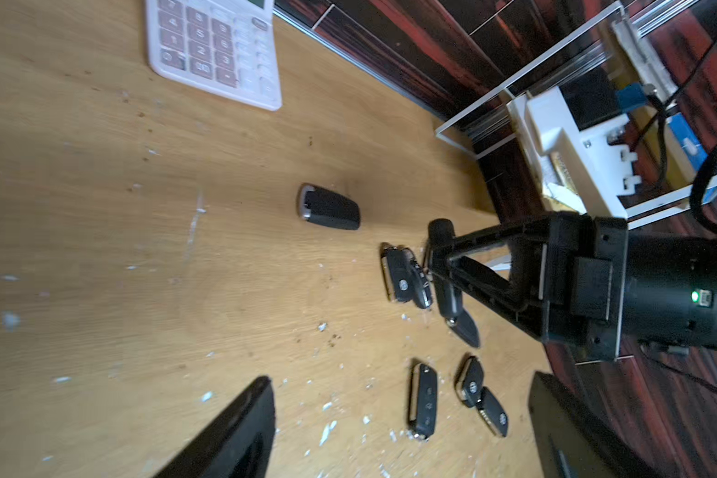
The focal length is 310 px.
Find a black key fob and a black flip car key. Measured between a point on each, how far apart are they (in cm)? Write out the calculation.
Black key fob: at (422, 397), depth ≈ 33.6 cm
Black flip car key: at (468, 388), depth ≈ 40.5 cm
Offset in the image plane ≈ 7.1 cm
Depth offset = 40.5 - 33.6 = 6.9 cm
Distance = √(offset in the image plane² + depth offset²) = √(7.1² + 6.9²) = 9.9 cm
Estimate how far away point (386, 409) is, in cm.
31.7
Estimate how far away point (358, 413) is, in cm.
29.1
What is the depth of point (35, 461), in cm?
15.1
